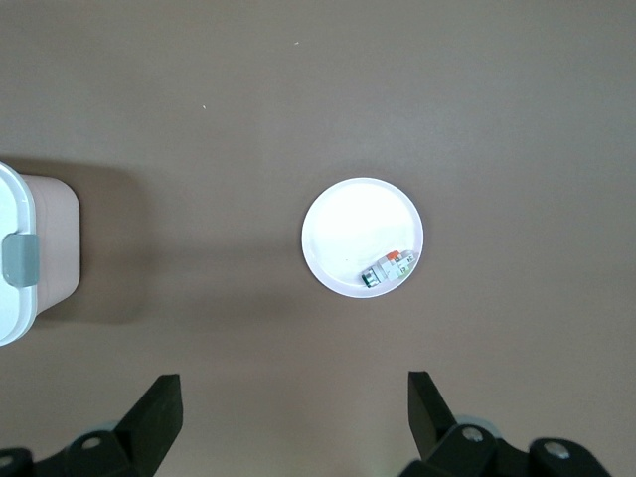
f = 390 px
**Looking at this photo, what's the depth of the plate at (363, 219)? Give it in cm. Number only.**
59.4

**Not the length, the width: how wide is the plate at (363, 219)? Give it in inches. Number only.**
7.4

